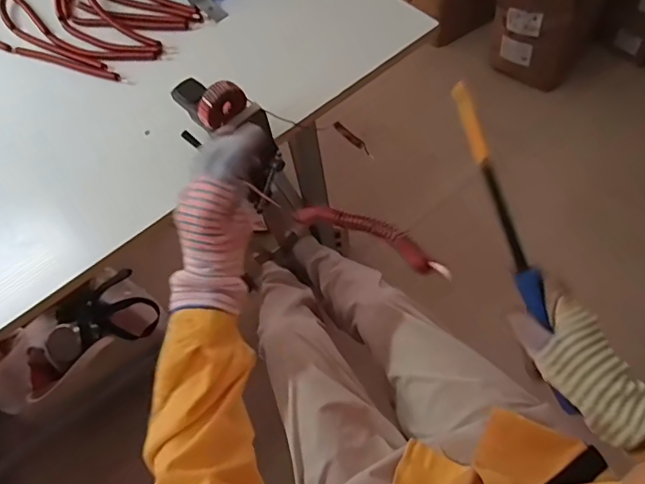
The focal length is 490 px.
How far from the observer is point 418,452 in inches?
22.88

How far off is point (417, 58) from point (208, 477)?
1.553 metres

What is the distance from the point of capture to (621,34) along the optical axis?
4.881 ft

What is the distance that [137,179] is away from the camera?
63.8 centimetres

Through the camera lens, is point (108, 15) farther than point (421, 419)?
Yes

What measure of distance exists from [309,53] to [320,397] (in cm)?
45.7

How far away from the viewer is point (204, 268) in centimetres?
41.0

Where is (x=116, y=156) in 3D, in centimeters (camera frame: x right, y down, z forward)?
(-27.1, -11.2, 64.9)

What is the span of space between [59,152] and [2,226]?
0.120 m

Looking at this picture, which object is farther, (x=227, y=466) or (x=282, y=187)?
(x=282, y=187)

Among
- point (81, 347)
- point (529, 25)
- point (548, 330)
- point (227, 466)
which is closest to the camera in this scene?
point (227, 466)

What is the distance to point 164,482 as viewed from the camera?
0.357 metres

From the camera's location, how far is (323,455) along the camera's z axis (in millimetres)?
589

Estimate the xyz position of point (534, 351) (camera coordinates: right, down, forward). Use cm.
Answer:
(18.6, 9.6, 43.4)

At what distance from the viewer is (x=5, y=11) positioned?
0.781 metres

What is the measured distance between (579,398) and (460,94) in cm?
28.1

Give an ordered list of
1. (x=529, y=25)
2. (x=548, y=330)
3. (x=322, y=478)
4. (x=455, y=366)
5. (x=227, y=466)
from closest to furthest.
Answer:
(x=227, y=466)
(x=548, y=330)
(x=322, y=478)
(x=455, y=366)
(x=529, y=25)

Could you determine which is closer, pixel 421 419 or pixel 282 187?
pixel 421 419

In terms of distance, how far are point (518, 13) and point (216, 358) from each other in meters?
1.345

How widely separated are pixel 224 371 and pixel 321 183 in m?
0.609

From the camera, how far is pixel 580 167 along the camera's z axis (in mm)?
1645

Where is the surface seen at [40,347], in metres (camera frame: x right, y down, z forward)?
(-0.523, 0.195, 0.911)

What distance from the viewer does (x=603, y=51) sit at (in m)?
1.560
